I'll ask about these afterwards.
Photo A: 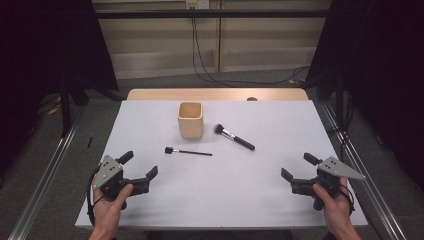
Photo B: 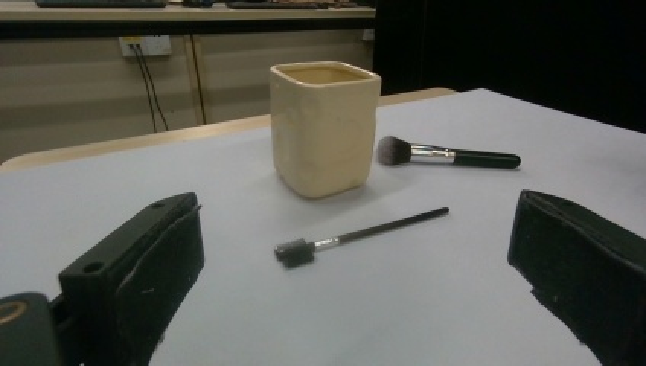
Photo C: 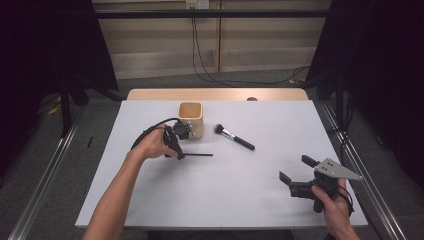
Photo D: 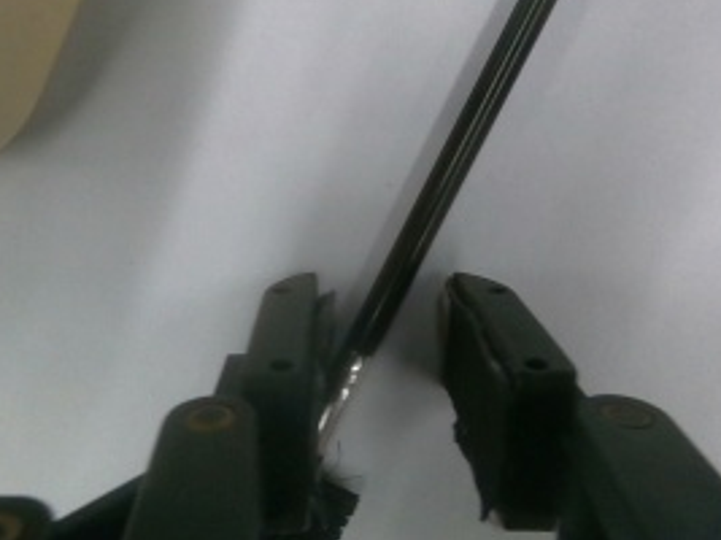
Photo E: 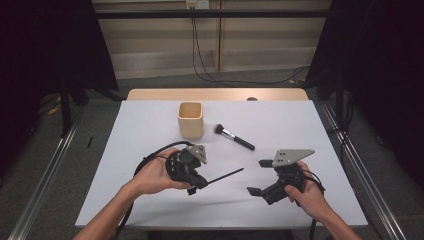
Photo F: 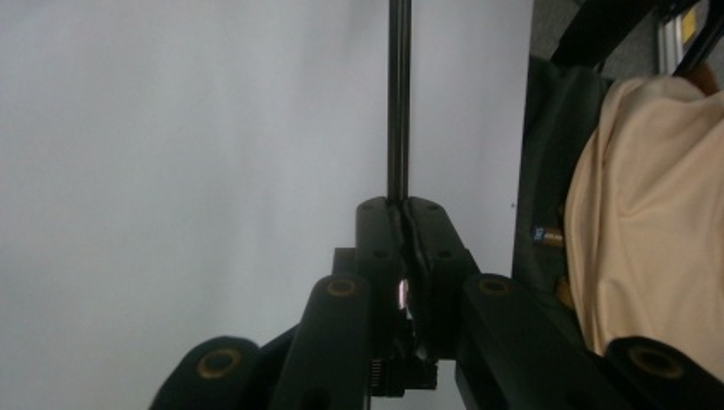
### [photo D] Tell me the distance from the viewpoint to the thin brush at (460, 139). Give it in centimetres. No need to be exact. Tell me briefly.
Its depth is about 11cm.

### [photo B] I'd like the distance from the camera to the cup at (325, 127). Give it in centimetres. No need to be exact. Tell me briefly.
27cm, roughly.

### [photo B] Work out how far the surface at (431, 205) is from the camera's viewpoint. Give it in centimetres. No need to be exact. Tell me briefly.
It's about 31cm away.

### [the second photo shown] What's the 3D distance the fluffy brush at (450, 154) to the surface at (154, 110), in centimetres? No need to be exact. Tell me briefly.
Around 132cm, point to point.

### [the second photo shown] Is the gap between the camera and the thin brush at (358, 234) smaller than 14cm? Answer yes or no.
No

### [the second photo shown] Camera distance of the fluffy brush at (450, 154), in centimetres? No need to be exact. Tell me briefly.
Maybe 38cm.

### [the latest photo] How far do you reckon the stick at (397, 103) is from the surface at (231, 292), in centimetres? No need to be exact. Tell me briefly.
12cm

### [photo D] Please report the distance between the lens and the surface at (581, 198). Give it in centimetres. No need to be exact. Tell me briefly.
It's 11cm away.

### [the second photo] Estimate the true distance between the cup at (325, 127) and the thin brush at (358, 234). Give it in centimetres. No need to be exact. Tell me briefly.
~9cm

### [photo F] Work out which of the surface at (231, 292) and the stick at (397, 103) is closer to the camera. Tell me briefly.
Pretty sure it's the stick at (397, 103).

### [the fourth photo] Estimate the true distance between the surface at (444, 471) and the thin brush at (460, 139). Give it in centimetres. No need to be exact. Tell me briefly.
Straight line: 6cm.

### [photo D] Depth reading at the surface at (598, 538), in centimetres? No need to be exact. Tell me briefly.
It's about 6cm away.

